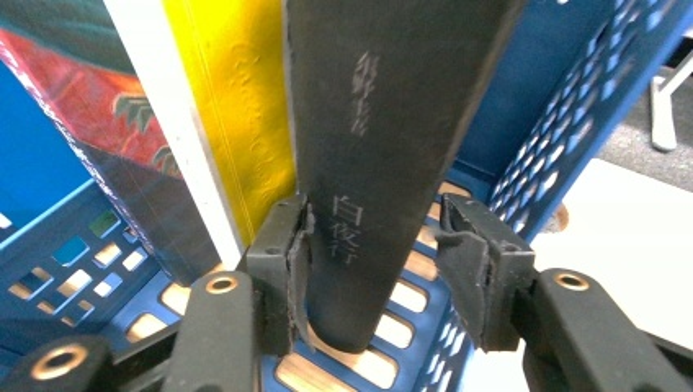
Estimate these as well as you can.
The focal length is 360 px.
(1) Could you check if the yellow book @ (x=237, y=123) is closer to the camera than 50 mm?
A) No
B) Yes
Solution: A
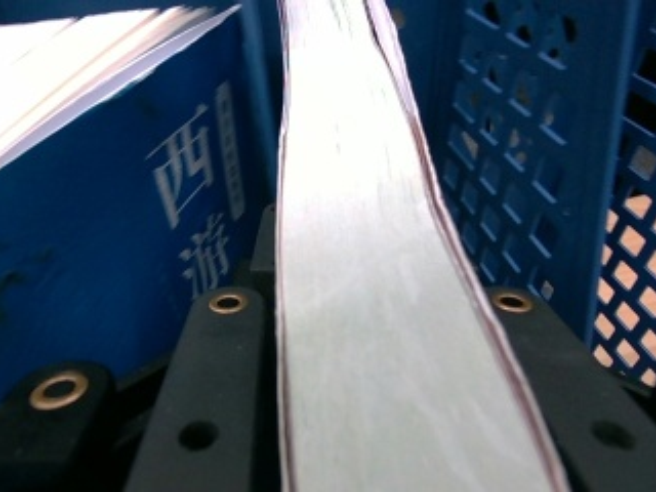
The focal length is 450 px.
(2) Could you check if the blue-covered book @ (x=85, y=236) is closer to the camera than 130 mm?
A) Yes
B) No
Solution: A
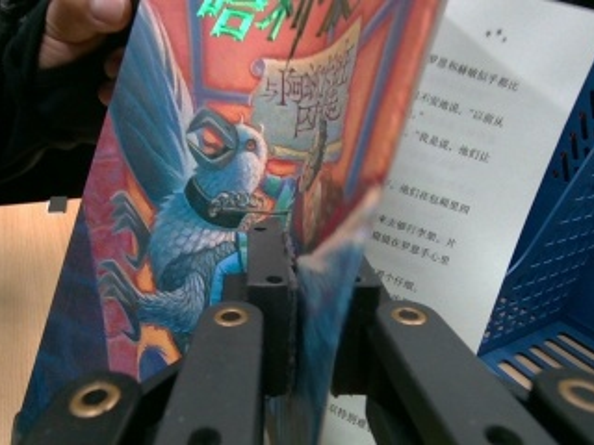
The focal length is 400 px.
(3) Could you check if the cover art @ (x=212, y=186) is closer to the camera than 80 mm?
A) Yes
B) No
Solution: B
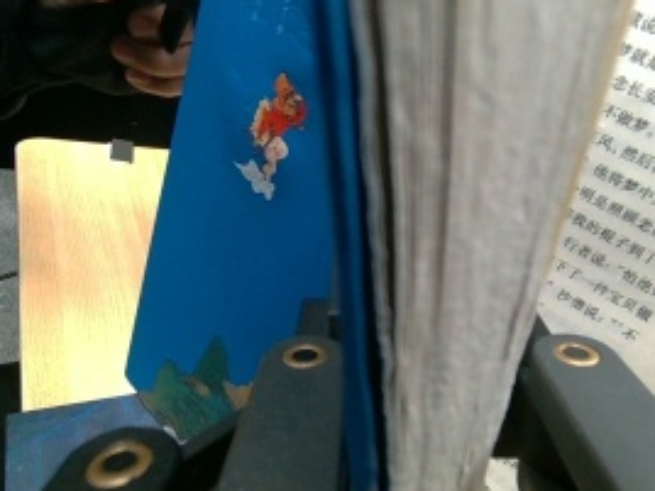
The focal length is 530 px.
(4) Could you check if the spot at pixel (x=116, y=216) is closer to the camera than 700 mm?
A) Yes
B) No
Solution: A
